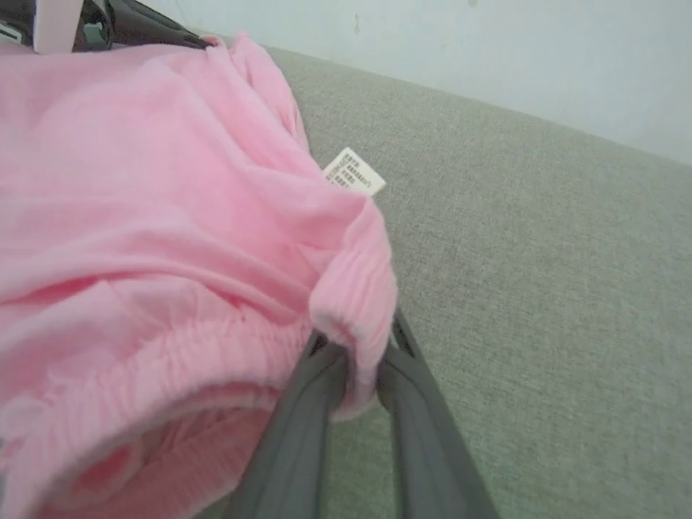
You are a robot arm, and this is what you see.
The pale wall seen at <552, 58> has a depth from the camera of 0.364 m.
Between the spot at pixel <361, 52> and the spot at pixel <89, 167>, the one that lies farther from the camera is the spot at pixel <361, 52>.
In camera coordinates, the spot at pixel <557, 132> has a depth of 0.269 m.
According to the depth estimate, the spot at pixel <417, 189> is 0.193 m from the camera.
